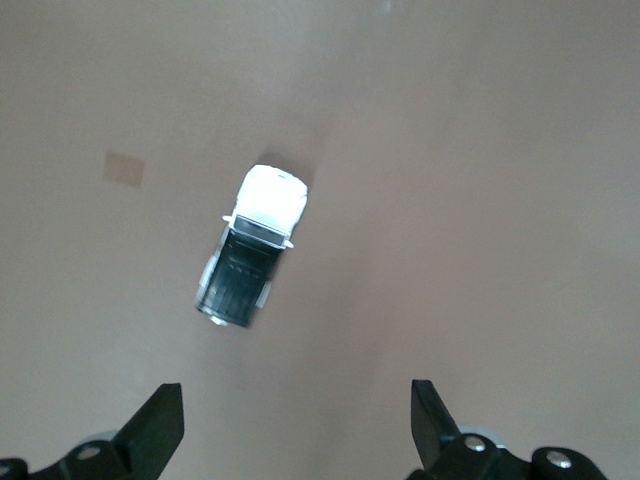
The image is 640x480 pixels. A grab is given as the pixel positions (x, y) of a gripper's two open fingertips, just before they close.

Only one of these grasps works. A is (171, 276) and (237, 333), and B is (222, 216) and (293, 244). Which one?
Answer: B

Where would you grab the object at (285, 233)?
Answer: [[212, 228], [288, 259]]

